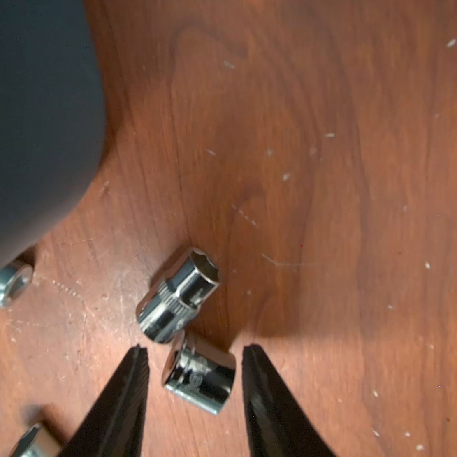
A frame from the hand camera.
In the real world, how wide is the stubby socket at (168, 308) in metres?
0.016
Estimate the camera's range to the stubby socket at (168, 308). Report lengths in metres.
0.087
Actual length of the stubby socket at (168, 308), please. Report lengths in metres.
0.031
